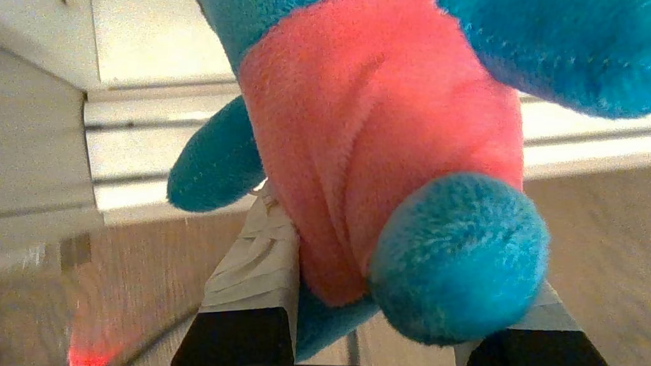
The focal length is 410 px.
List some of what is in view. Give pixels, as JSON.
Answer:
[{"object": "blue plush toy", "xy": [369, 149]}]

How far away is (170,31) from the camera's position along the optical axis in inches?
12.17

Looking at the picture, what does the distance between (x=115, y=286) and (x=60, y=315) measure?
2.11 inches

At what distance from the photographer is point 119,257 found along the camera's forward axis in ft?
1.216

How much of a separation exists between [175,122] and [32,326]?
0.229 metres

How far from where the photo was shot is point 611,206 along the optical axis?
1.557 feet

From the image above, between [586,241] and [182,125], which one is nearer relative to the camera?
[182,125]

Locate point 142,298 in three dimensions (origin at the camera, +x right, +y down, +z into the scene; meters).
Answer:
(-0.166, 0.105, 0.373)

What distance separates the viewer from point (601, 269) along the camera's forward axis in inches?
18.48

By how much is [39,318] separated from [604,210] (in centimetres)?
59.5

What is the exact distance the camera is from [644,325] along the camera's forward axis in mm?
479

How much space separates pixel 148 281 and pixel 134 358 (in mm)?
71

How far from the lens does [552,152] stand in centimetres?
37.8

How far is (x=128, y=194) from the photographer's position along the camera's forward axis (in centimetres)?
30.5

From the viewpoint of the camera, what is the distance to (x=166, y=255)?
1.239 feet

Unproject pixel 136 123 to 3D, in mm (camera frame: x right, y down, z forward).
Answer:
(-140, -44, 308)
